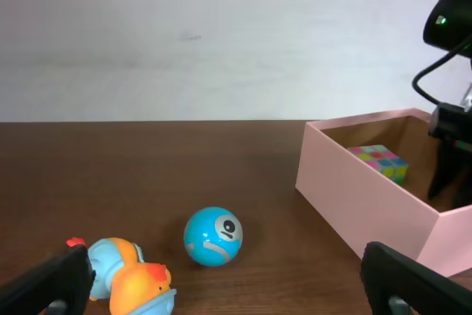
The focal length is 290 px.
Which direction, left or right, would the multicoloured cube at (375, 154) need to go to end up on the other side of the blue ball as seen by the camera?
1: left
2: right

1: left

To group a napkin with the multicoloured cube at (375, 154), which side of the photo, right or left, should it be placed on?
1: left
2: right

2: right

